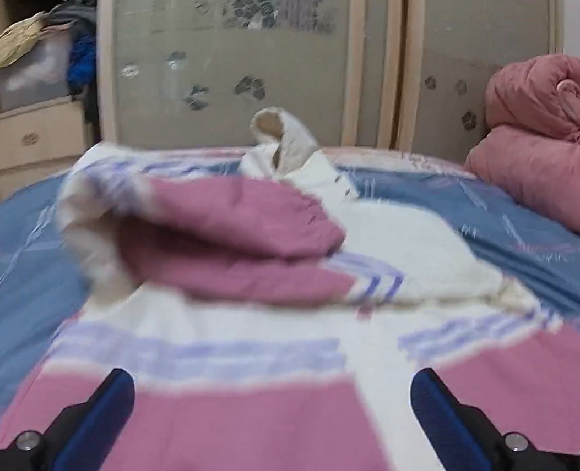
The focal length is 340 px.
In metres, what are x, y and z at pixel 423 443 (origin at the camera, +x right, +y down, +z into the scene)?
(0.091, 0.134, 0.181)

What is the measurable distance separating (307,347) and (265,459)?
4.52 inches

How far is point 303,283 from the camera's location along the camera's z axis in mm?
317

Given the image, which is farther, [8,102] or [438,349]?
[8,102]

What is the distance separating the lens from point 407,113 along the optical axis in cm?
110.4

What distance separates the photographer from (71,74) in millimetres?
831

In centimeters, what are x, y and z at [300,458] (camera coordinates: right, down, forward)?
(0.8, 13.0, 16.7)

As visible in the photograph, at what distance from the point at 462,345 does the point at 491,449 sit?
0.794ft

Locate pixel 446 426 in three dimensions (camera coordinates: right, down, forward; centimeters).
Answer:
(4.8, 5.5, 8.2)

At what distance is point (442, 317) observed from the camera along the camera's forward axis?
31.2 cm

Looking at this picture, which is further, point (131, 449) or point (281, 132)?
point (281, 132)

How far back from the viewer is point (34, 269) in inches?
13.29

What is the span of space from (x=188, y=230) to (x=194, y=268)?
38mm

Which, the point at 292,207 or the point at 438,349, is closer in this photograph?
the point at 438,349

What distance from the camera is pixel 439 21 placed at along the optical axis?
95.3 cm

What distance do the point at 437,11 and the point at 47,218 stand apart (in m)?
1.303

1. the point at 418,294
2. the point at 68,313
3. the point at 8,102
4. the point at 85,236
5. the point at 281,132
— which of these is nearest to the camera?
the point at 85,236

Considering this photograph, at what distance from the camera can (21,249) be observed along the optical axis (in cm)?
38.7

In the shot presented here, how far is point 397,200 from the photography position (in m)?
0.658

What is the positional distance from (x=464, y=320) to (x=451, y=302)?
0.102ft

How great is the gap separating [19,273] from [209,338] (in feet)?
0.959

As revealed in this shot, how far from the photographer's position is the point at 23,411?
5.83 inches

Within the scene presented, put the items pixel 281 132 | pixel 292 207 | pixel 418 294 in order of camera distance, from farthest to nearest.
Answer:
1. pixel 281 132
2. pixel 292 207
3. pixel 418 294
